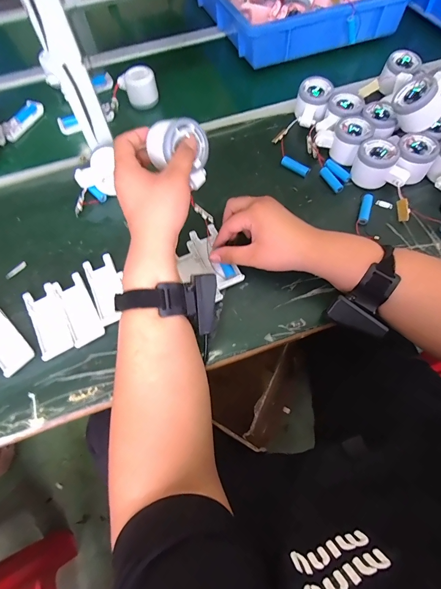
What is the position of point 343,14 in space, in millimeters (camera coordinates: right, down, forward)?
(234, -532, 610)

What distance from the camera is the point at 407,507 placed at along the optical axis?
266 mm

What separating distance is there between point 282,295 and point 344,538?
0.26m

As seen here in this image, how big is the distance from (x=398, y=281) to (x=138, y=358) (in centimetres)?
29.0

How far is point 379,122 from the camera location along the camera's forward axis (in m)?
0.50

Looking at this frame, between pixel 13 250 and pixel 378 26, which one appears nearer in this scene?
pixel 13 250

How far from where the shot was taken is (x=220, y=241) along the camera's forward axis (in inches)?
17.34

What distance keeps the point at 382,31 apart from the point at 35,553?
1.41 metres

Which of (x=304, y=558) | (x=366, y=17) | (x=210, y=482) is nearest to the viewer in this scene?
(x=304, y=558)

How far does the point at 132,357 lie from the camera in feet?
1.04

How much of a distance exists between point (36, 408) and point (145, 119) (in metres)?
0.57

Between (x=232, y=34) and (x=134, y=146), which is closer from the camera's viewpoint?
(x=134, y=146)

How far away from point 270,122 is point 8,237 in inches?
18.93

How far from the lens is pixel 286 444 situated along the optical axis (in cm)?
100.7

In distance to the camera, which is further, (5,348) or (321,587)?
(5,348)

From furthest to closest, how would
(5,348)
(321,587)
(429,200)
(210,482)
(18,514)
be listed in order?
(18,514) > (429,200) > (5,348) > (210,482) > (321,587)

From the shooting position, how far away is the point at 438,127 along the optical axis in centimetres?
48.9

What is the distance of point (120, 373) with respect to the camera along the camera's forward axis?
32.1cm

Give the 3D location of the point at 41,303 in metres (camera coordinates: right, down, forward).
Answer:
(-0.242, 0.012, 0.433)

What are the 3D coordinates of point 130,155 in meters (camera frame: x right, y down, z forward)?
(-0.099, -0.152, 0.352)

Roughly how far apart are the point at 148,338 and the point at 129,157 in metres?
0.20

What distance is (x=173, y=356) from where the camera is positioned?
0.31m

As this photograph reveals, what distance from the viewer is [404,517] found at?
0.26 m
